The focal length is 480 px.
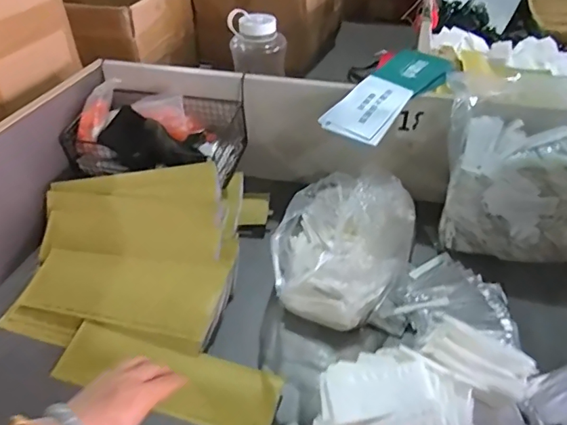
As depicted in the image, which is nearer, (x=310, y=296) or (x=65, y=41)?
(x=310, y=296)

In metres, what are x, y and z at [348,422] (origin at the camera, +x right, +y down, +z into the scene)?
(0.060, 0.195, 0.445)

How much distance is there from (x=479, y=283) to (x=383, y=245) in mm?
143

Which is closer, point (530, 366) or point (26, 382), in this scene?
point (530, 366)

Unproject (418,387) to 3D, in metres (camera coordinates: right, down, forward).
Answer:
(0.126, 0.164, 0.449)

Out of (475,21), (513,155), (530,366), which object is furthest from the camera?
(475,21)

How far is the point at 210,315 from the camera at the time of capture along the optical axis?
0.63 meters

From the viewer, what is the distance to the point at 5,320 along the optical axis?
2.153ft

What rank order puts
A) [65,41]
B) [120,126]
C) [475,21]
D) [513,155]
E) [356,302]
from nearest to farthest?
1. [356,302]
2. [513,155]
3. [120,126]
4. [65,41]
5. [475,21]

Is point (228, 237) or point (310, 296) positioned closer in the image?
point (310, 296)

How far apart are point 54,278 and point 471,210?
61.4 cm

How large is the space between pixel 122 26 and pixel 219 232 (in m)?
0.61

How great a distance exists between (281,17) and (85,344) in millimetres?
915

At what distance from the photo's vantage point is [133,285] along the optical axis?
0.66 meters

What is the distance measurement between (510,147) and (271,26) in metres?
0.45

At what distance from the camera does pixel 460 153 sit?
28.09 inches

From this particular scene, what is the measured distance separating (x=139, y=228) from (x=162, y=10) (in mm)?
685

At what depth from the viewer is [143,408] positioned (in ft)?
1.44

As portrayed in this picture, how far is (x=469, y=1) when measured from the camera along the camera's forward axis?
1475 millimetres

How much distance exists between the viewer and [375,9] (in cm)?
160.6

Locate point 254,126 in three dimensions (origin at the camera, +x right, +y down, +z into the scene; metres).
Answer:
(-0.052, -0.154, 0.857)

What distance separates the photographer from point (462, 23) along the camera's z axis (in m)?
1.46

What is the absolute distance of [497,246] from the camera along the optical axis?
72.3cm
